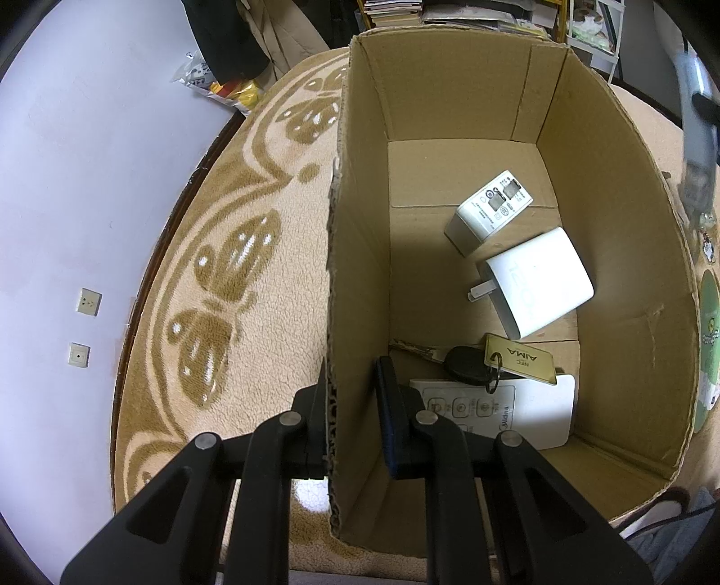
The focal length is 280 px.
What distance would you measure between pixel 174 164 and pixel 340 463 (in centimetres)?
114.2

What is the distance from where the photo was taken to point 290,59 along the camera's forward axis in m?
0.710

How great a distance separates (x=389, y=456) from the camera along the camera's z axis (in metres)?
0.067

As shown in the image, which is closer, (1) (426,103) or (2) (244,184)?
(1) (426,103)

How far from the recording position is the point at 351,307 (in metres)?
0.093

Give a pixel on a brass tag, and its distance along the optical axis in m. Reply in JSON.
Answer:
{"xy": [517, 357], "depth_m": 0.140}

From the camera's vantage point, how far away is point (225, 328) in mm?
227

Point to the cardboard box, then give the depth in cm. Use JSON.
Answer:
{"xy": [360, 251], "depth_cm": 10.5}

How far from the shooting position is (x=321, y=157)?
0.813ft

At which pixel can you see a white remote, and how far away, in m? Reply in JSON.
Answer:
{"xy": [531, 410], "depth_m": 0.131}

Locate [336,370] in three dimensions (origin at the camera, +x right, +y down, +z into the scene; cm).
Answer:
(-0.5, 2.1, 7.6)

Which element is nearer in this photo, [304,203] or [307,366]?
[307,366]

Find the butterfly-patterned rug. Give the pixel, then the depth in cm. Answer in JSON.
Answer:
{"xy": [224, 279], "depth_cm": 24.3}

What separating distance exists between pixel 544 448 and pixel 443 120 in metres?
0.243

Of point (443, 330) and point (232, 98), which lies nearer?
point (443, 330)

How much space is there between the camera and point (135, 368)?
258mm

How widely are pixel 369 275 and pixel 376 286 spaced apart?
0.016 m

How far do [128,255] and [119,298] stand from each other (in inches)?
6.49

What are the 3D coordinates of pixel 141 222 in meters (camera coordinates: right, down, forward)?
(-0.785, -0.264, 0.766)

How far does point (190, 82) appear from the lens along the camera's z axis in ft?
2.031

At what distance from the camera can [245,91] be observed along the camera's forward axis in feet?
2.448
